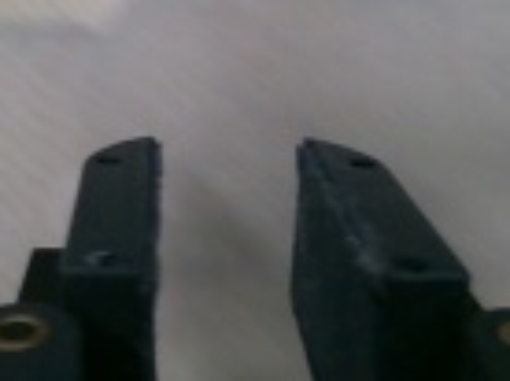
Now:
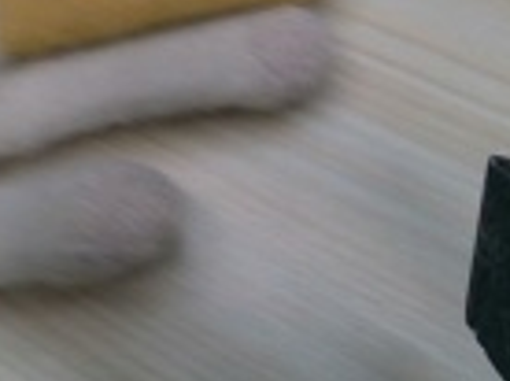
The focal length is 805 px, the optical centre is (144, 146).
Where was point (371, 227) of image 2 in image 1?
out of view
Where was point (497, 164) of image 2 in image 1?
on the gripper
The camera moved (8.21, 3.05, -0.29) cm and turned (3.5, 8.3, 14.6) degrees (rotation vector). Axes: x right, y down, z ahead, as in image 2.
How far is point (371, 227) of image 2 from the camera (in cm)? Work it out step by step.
Match in image 1: out of view, so can't triangulate
Depth by eye ~ 13.4 cm
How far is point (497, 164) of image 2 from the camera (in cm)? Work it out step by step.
Match in image 1: it moves with the camera, so can't triangulate
Depth by eye ~ 9.2 cm
